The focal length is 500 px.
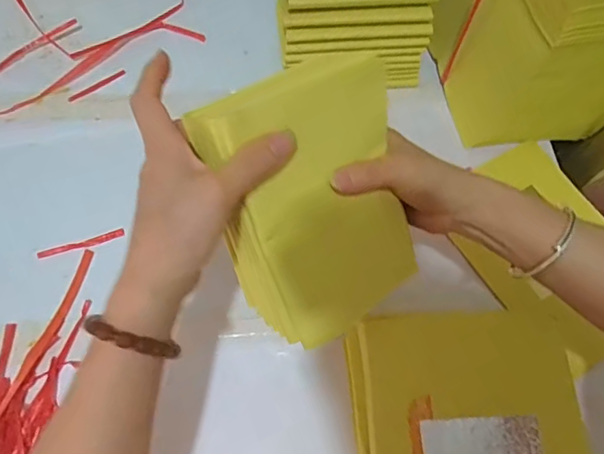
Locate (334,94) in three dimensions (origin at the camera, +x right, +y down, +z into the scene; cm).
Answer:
(2.0, -8.1, 30.5)

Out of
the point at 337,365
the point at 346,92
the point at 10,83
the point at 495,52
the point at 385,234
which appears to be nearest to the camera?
the point at 346,92

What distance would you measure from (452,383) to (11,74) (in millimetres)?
592

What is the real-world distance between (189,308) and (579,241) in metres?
0.33

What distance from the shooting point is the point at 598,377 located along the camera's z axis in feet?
1.51

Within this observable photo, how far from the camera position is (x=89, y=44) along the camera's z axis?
2.063ft

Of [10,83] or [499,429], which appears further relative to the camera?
[10,83]

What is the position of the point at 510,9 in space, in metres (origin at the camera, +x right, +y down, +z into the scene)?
(0.201, -0.209, 0.481)

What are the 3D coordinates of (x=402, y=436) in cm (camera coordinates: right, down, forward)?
(7.4, 15.5, 37.0)

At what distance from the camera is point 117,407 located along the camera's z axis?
252 mm

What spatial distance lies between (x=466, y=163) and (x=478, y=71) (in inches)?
3.98

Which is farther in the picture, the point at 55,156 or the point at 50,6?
the point at 50,6

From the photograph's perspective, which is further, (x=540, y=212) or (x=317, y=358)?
(x=317, y=358)

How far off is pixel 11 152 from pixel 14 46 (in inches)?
6.95

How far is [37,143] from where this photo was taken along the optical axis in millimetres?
548

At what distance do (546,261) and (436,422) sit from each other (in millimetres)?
144

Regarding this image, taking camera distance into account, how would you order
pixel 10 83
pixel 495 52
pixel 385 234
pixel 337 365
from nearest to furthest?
1. pixel 385 234
2. pixel 337 365
3. pixel 495 52
4. pixel 10 83

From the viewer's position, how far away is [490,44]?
0.52 metres

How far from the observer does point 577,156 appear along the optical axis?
63.0 cm

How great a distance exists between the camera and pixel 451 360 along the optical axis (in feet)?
1.28

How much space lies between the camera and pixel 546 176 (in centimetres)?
56.0

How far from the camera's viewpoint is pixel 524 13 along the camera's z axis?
18.25 inches

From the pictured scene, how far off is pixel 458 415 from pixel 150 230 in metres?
0.27
